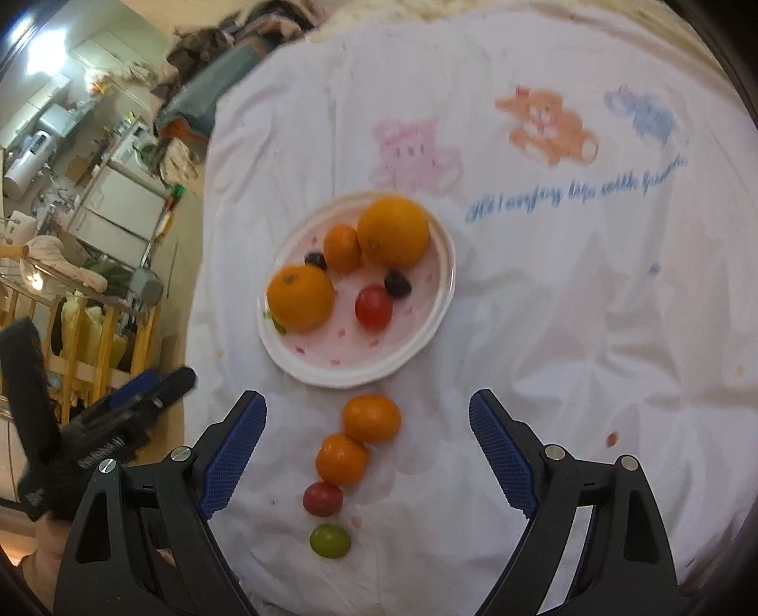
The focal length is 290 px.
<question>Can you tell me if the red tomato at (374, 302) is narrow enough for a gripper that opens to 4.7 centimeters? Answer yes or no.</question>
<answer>yes</answer>
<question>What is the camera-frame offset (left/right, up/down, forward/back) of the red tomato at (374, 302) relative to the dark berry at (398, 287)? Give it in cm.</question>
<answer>2 centimeters to the left, 1 centimeter down, 1 centimeter back</answer>
